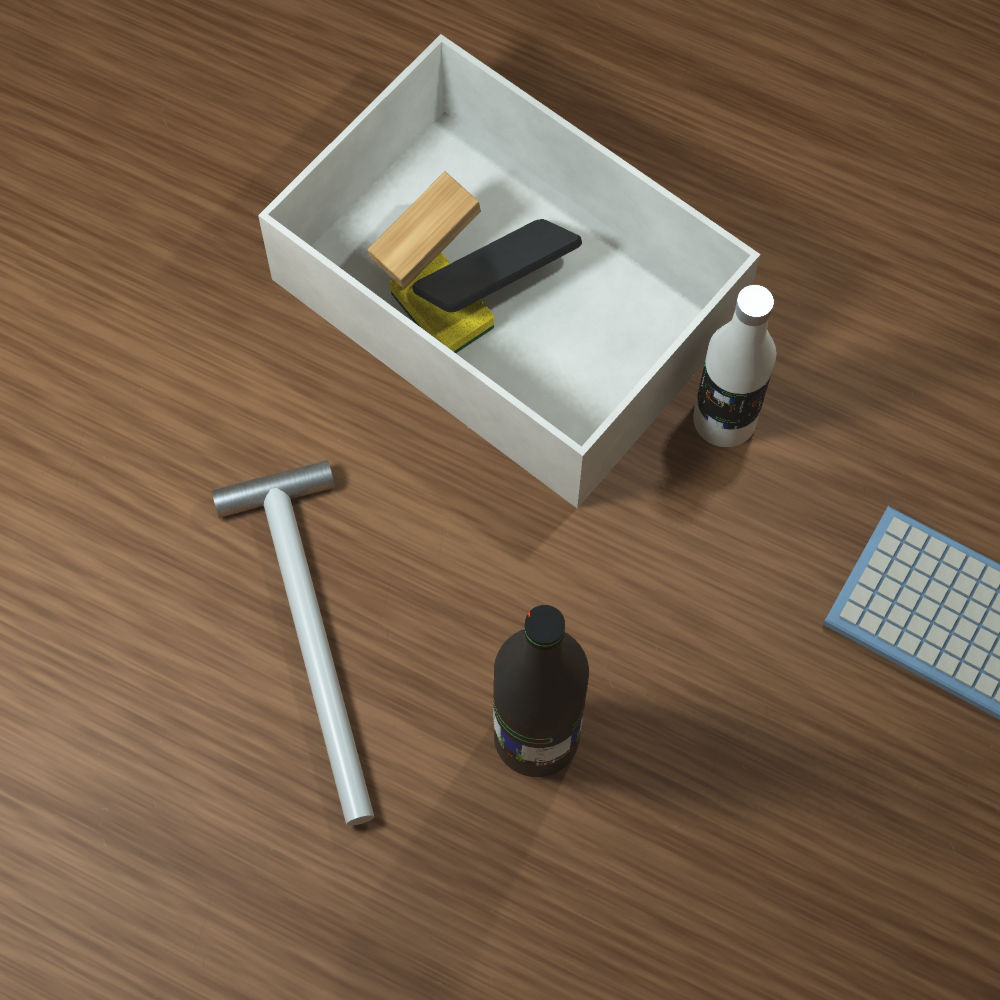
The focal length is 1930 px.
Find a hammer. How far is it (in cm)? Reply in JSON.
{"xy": [306, 616], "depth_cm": 171.7}
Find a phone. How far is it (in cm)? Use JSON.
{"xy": [496, 265], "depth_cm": 182.6}
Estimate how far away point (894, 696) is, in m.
1.716
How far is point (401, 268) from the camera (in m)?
1.813
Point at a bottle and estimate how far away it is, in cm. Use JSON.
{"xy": [736, 372], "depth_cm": 167.5}
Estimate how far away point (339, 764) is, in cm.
166.6
